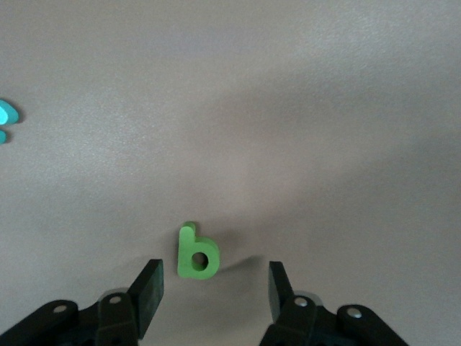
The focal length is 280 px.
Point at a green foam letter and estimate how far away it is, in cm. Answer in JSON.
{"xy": [191, 244], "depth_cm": 16.0}
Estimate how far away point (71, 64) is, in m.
0.149
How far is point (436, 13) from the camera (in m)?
0.144
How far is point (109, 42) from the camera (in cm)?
14.7
